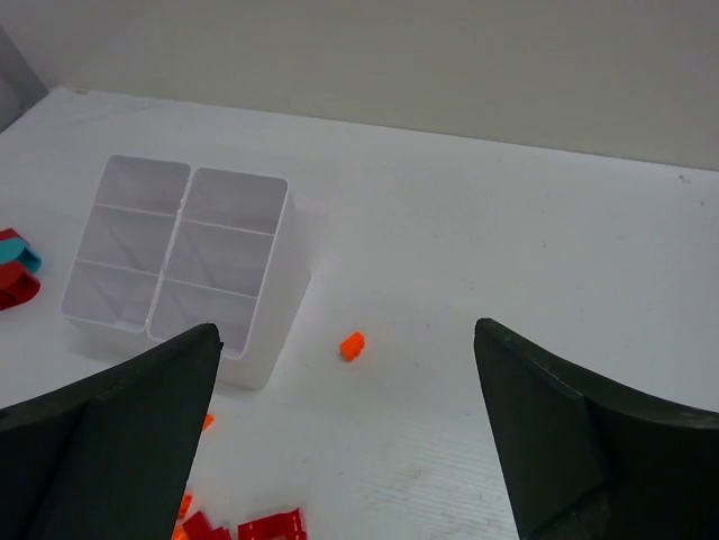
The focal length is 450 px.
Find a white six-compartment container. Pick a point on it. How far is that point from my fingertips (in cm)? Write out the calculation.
Where the fingertips would meet: pixel (346, 330), depth ≈ 14.9 cm
White six-compartment container: pixel (181, 252), depth ≈ 40.4 cm
Ahead = object depth - fingertip depth = 40.4 - 14.9 = 25.5 cm
Right of the fingertips ≈ -15.9 cm
Down from the fingertips ≈ -3.8 cm
Total distance = √(ahead² + right² + down²) = √(25.5² + (-15.9)² + (-3.8)²) = 30.3 cm
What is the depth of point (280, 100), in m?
0.65
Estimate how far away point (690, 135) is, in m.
0.51
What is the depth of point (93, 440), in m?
0.08
